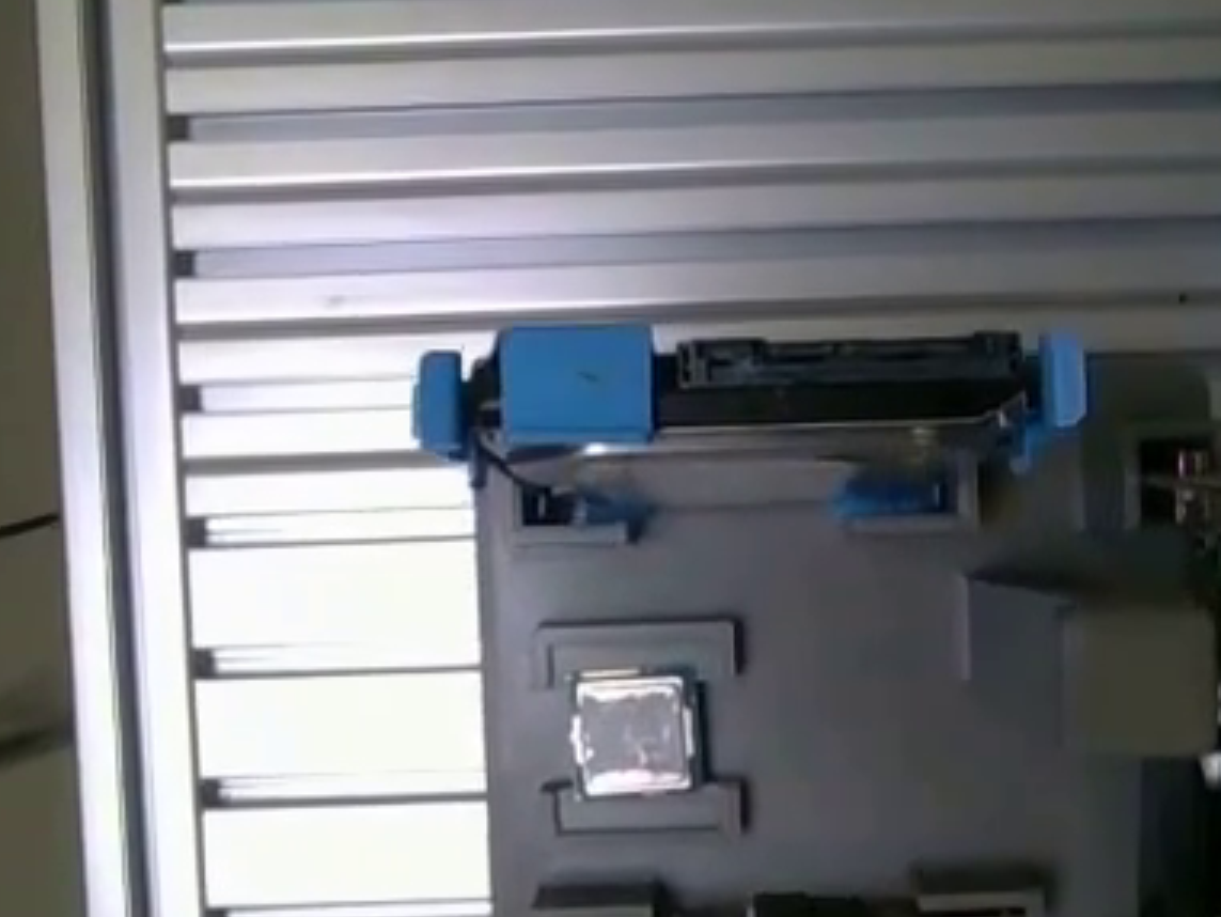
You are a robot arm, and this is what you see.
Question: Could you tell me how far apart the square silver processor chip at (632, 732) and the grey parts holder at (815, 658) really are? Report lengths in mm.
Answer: Just about 57 mm.

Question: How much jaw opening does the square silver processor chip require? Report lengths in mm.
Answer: The square silver processor chip: about 35 mm.

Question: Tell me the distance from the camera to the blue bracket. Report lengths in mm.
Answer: Roughly 217 mm from the viewpoint.

